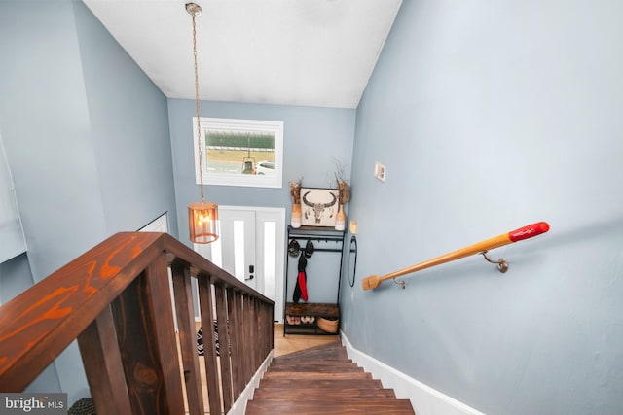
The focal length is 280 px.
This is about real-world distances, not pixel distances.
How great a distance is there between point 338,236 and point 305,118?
69.6 inches

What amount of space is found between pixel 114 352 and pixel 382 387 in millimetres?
2171

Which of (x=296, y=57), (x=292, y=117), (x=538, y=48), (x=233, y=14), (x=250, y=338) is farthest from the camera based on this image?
(x=292, y=117)

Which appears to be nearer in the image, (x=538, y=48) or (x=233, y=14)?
(x=538, y=48)

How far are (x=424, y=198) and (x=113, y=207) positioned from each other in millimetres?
2506

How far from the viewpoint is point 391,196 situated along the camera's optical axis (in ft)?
7.37

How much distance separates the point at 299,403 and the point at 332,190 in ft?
9.20

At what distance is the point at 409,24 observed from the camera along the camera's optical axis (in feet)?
6.58

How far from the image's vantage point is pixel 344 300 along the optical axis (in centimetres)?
418

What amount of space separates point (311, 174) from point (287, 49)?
5.57ft

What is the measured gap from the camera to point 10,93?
1.94 meters

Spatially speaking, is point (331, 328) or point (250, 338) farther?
point (331, 328)

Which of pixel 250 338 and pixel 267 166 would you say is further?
pixel 267 166

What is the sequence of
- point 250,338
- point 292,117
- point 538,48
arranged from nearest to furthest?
point 538,48
point 250,338
point 292,117

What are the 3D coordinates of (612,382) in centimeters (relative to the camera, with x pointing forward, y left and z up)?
(67, -72, -42)

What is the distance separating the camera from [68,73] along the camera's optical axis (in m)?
2.00

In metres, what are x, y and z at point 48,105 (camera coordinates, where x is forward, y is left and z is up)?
(2.01, 1.89, 0.73)

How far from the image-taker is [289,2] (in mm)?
2188

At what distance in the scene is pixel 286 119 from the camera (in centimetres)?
380

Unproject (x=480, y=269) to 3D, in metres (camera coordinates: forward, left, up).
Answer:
(1.14, -0.69, -0.25)

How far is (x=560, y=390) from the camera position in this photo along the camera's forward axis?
79 cm

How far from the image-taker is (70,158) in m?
2.13

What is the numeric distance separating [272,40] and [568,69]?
239 cm
